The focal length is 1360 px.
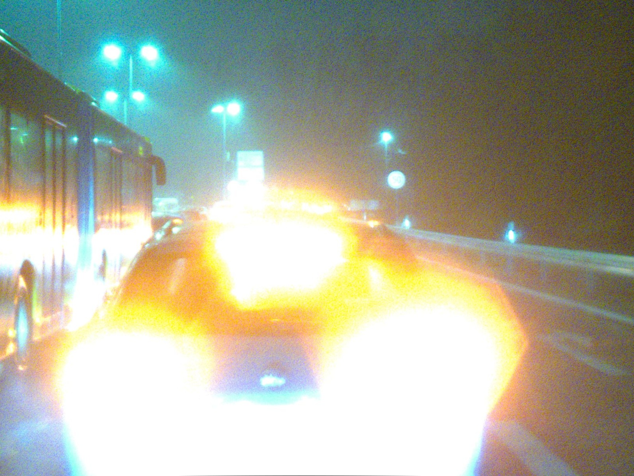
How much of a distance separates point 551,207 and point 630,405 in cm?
3744

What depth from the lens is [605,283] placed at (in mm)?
27217

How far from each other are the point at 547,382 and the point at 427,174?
49716mm

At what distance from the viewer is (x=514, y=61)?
174 ft

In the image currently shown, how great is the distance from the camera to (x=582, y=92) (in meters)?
38.6

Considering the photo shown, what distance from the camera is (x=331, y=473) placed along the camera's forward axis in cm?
509

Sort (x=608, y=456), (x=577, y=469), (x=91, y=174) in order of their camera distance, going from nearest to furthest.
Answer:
(x=577, y=469) → (x=608, y=456) → (x=91, y=174)

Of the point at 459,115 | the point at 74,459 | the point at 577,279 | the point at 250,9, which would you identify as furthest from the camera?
the point at 459,115

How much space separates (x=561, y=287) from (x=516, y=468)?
18.7m

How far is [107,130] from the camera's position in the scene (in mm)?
16256

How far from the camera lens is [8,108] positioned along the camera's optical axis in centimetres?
1008

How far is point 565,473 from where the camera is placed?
26.3 feet

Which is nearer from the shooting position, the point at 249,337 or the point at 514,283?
the point at 249,337

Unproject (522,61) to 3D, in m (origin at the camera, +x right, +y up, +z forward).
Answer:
(7.58, 6.47, 50.16)

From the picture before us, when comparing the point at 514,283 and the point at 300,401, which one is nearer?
the point at 300,401

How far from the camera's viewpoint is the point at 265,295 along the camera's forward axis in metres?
5.22

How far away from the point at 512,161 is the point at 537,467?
2063 inches

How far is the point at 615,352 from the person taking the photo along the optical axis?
15.0m

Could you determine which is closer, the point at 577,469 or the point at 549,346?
the point at 577,469

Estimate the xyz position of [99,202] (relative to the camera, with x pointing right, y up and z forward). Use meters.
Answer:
(-2.54, 0.41, 15.82)

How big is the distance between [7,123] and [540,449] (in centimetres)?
466

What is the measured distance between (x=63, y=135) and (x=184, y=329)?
833 centimetres

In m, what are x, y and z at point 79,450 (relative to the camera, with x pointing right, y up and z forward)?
(-1.03, -0.91, 5.88)
